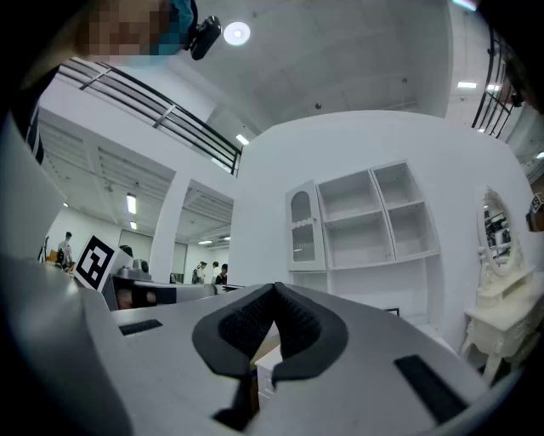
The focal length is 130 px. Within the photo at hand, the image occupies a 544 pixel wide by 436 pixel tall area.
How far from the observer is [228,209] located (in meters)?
2.719

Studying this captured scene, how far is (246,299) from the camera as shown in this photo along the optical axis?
7.7 cm

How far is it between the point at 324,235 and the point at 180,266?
777.1cm

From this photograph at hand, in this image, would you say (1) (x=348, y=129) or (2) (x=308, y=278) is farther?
(1) (x=348, y=129)

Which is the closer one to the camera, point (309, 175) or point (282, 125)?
point (309, 175)

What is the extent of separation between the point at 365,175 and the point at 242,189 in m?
1.693

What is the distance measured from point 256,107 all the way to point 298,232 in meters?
4.441

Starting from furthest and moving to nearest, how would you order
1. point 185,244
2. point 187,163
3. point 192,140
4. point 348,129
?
point 185,244, point 192,140, point 187,163, point 348,129

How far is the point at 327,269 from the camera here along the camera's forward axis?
76.4 cm

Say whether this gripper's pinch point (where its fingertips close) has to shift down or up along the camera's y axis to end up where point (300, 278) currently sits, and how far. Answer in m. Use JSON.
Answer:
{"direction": "down", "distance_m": 0.442}

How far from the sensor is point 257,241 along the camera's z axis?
1483 mm

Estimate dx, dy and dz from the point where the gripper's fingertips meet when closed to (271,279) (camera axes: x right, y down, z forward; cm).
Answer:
(-1.9, 57.7, 110.9)

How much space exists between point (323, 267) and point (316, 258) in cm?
7.4

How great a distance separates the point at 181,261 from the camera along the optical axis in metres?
5.897

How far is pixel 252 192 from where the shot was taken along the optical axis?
181.7 cm

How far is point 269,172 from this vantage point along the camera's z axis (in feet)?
5.703

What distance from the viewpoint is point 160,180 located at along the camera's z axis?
154.4cm

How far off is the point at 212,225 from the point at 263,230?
286.2cm

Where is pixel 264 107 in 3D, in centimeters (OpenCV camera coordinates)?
(-30.5, -355.5, 343.4)

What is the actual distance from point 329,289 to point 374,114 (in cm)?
189.1

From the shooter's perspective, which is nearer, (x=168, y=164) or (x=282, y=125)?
(x=168, y=164)

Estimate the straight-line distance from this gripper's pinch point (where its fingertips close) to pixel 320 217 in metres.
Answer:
0.830

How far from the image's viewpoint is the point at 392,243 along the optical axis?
22.40 inches

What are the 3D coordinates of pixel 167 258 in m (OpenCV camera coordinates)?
(-1.164, 0.450, 1.123)

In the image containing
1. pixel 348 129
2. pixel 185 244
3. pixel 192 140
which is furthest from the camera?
pixel 185 244

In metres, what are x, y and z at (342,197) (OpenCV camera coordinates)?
(0.595, -0.174, 1.041)

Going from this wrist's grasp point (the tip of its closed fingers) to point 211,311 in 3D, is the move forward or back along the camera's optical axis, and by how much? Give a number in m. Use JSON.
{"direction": "back", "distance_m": 0.048}
